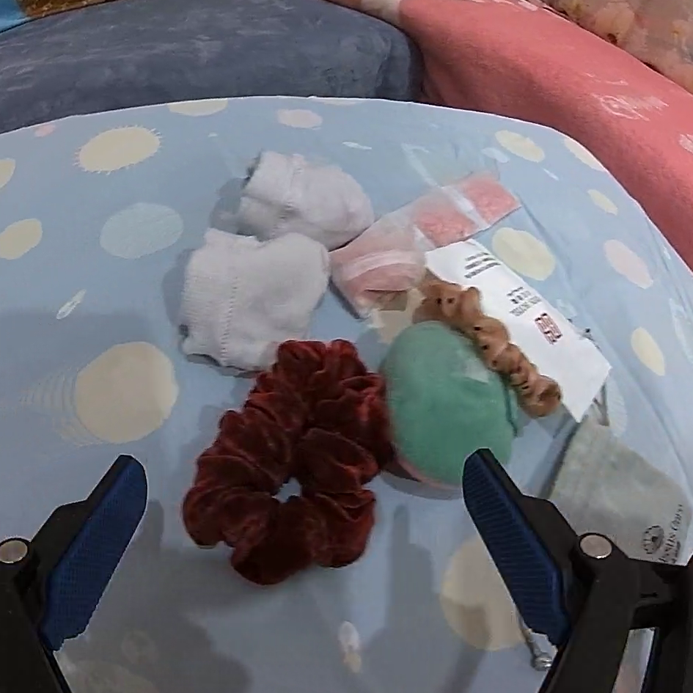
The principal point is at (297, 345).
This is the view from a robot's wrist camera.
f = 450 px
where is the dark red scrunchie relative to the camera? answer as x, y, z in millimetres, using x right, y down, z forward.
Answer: [5, 32, 157]
